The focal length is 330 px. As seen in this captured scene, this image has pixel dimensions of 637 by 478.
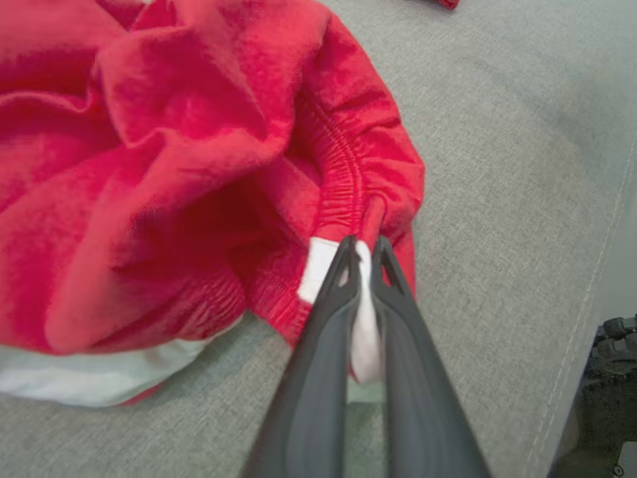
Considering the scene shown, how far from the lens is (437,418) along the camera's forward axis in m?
0.056

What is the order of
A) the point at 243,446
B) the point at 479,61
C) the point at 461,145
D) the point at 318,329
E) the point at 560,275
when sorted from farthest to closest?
1. the point at 479,61
2. the point at 461,145
3. the point at 560,275
4. the point at 243,446
5. the point at 318,329

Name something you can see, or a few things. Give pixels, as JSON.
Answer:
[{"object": "garment", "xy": [144, 160]}]

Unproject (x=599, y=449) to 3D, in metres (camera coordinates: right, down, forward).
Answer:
(0.294, 0.223, 0.306)

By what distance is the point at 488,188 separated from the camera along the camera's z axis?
168 millimetres

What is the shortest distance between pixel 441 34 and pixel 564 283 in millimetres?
208

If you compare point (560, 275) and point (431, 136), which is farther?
point (431, 136)

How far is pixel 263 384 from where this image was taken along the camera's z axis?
0.123 m

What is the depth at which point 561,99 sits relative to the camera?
0.208 m

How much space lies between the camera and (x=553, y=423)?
4.78 inches

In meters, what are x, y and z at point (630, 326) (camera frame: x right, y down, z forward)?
(0.339, 0.097, 0.315)

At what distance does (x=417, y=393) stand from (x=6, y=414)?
0.479ft

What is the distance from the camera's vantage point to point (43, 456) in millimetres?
113

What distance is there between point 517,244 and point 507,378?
65 mm

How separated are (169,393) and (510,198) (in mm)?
182

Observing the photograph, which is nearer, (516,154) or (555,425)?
(555,425)

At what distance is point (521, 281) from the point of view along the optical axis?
146mm

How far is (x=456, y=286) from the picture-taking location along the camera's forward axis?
142mm
